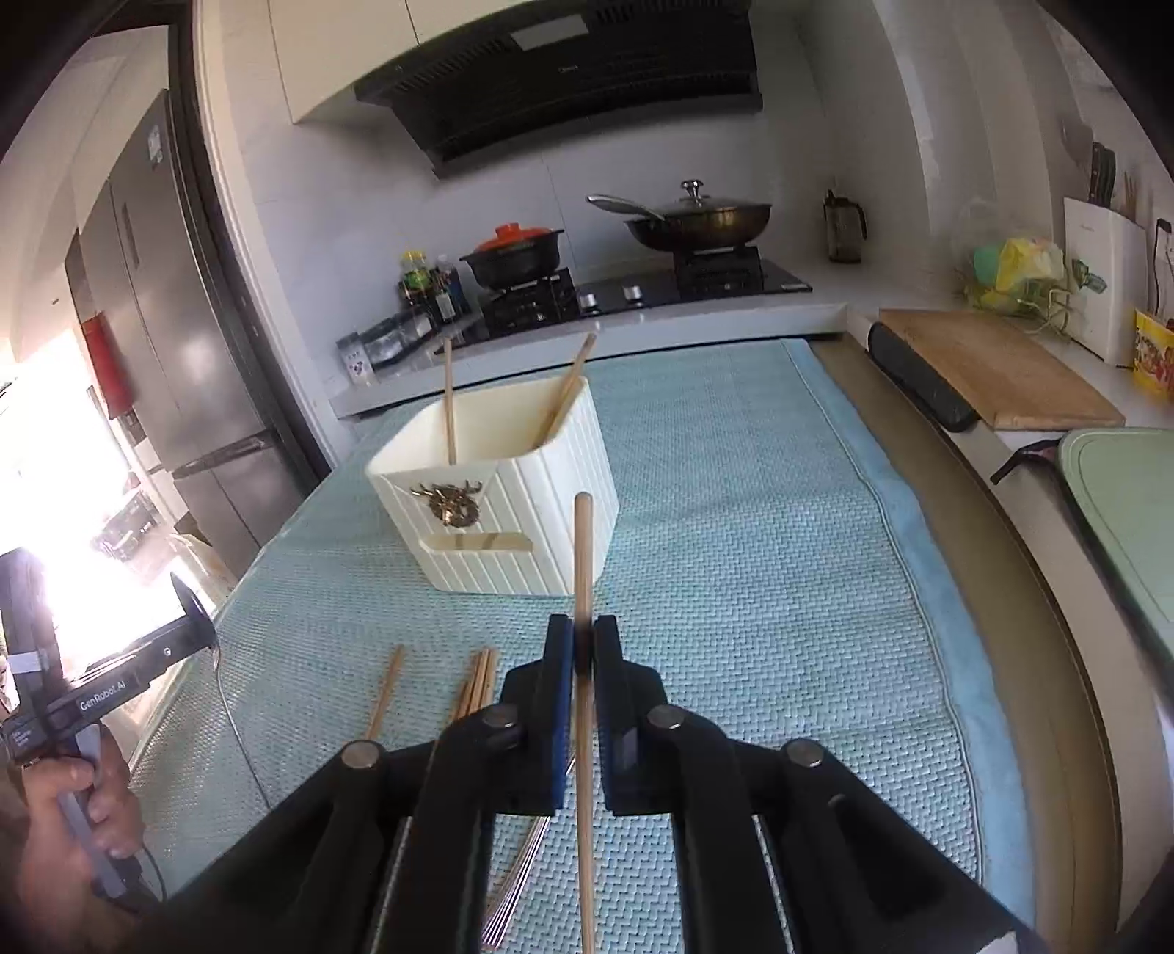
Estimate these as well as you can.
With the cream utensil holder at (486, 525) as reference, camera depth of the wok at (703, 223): farther.
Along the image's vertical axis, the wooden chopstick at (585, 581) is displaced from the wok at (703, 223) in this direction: down.
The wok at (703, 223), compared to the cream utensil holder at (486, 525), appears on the right side in the image.
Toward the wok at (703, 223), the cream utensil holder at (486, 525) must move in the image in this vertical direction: up.
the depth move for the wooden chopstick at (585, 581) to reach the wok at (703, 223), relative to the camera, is farther
